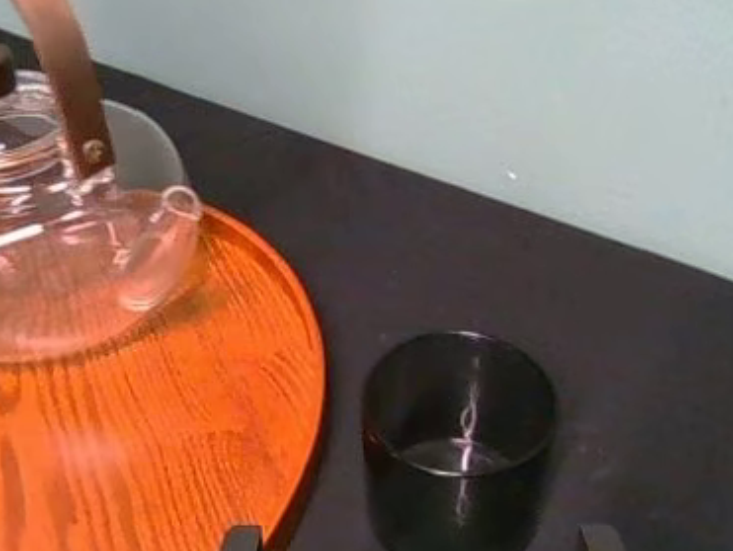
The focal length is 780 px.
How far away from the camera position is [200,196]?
1.567 feet

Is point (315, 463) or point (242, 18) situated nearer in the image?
point (315, 463)

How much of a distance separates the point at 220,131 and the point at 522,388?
342mm

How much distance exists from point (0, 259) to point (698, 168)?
32.1 centimetres

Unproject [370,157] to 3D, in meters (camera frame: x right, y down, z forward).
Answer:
(0.003, -0.077, 0.514)

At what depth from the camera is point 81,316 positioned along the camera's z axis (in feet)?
1.099

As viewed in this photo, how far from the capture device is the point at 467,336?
0.281 meters

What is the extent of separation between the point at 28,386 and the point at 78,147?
4.45 inches

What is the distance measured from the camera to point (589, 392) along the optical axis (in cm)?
33.3

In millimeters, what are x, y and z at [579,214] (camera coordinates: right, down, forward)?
(120, -34, 435)

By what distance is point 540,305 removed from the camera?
381 mm

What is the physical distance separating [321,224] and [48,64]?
0.188 metres

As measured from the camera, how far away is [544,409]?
10.26 inches

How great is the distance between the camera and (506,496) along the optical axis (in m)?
0.236

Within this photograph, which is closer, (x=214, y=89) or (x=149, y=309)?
(x=149, y=309)

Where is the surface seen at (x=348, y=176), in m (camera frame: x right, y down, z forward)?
(-0.011, -0.061, 0.489)

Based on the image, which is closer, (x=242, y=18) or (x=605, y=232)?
(x=605, y=232)

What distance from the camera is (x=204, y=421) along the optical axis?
0.326 meters

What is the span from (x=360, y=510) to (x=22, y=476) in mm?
134

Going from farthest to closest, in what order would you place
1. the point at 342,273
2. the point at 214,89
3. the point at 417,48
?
the point at 214,89 → the point at 417,48 → the point at 342,273

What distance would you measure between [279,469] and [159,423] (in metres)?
0.059

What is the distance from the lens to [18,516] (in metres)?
0.290

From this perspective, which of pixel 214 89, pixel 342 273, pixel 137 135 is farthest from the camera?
pixel 214 89
